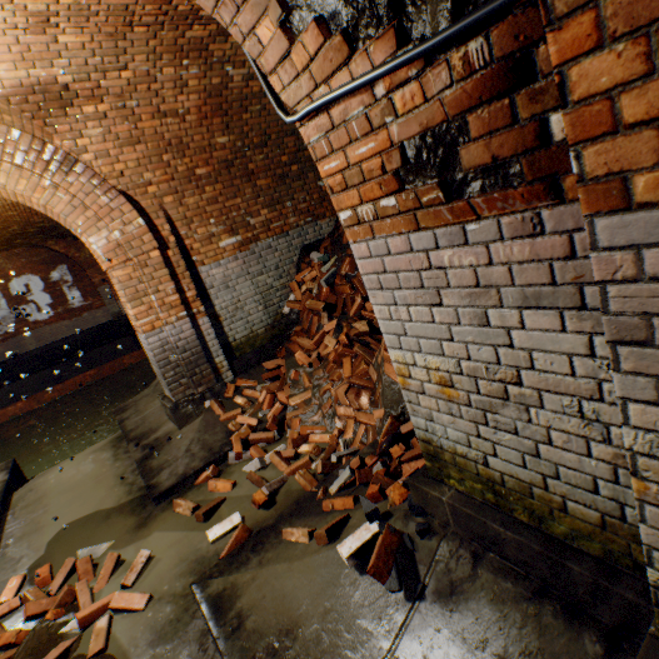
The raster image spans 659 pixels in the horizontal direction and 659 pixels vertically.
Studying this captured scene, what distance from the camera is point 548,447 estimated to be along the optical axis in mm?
1726

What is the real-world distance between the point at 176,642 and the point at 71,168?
5119 millimetres

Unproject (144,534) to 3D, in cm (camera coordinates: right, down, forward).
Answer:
(-189, 210, 434)

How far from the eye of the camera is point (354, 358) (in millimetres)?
4951

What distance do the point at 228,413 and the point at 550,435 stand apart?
4.84 metres

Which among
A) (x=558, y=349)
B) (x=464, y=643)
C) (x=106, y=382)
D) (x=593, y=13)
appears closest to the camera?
(x=593, y=13)

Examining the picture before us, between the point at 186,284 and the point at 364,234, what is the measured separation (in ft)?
14.9

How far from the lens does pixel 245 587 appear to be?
10.1 ft

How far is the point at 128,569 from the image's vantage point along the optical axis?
3924 millimetres

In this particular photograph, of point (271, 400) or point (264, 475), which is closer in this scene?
point (264, 475)

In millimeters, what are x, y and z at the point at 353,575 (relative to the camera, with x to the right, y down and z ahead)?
(162, 1592, 2687)

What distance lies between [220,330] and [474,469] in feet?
16.5

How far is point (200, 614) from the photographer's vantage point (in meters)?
3.17

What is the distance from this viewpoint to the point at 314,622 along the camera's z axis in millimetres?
2592

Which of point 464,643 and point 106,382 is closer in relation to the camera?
point 464,643

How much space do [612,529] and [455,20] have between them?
2006 millimetres

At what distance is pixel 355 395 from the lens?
4496mm

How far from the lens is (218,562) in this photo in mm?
3424

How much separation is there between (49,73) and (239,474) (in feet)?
15.4

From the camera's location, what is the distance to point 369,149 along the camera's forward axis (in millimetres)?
1740

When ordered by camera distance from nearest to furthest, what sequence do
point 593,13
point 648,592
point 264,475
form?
1. point 593,13
2. point 648,592
3. point 264,475

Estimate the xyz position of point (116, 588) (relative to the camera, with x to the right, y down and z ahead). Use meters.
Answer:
(-1.86, 2.26, 3.75)

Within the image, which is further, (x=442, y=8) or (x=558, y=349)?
(x=558, y=349)
